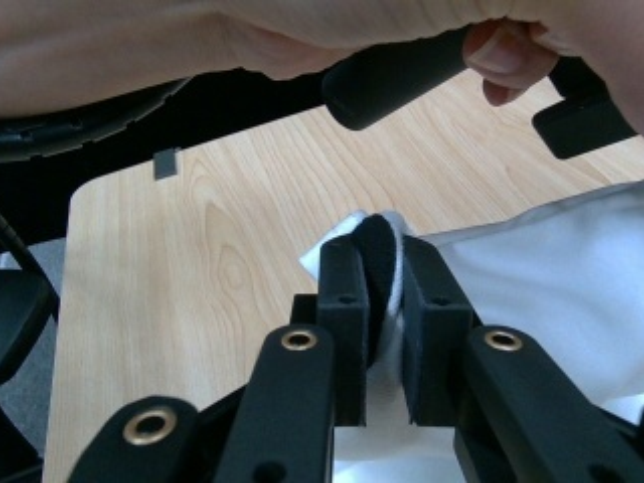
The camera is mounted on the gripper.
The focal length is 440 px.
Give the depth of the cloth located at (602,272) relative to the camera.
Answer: That's 0.095 meters.
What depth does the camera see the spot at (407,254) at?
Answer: The spot at (407,254) sits about 0.092 meters away.
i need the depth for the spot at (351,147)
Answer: I'd say 0.399 meters.
